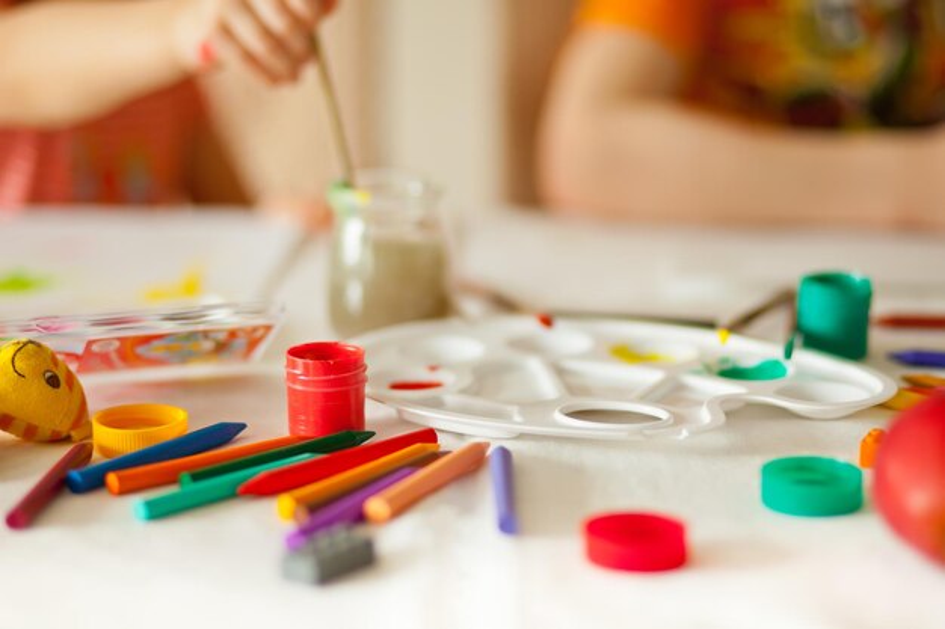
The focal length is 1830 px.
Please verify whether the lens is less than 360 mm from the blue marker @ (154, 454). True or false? false
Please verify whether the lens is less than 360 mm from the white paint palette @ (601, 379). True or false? false
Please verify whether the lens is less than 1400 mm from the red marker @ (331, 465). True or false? true
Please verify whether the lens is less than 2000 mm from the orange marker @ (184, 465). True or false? true
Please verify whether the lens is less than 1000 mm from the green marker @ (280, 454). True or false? true
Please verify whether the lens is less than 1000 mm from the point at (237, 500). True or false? true
